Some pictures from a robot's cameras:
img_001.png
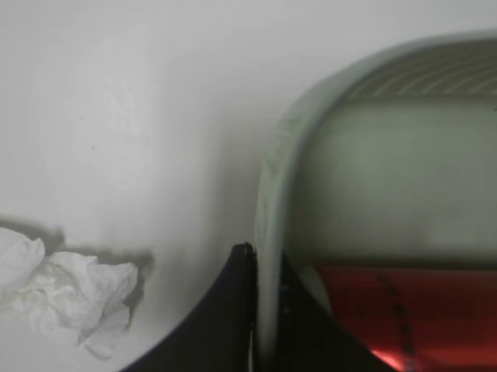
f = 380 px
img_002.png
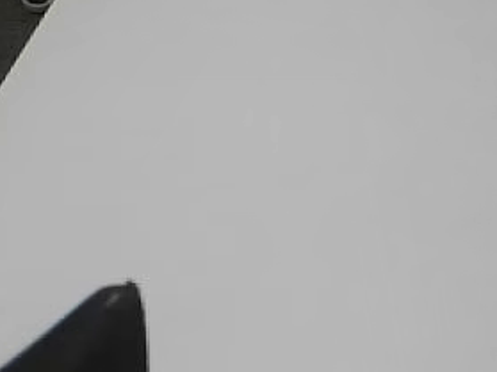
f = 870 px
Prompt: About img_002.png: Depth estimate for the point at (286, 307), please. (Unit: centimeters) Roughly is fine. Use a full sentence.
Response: The photo places the point at (286, 307) at a depth of 42 centimeters.

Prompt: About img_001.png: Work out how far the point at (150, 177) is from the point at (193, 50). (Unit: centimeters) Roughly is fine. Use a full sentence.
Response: In the real scene, the point at (150, 177) and the point at (193, 50) are separated by 6 centimeters, point to point.

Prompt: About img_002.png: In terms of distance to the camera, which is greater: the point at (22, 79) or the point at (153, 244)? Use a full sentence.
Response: Comparing the point at (153, 244) and the point at (22, 79), the more distant object is the point at (22, 79).

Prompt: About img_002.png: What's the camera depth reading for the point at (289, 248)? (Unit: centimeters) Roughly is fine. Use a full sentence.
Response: From where the picture was taken, the point at (289, 248) is about 44 centimeters away.

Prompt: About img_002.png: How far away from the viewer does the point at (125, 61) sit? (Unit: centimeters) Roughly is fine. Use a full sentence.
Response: By my estimate, the point at (125, 61) is 54 centimeters from the camera.

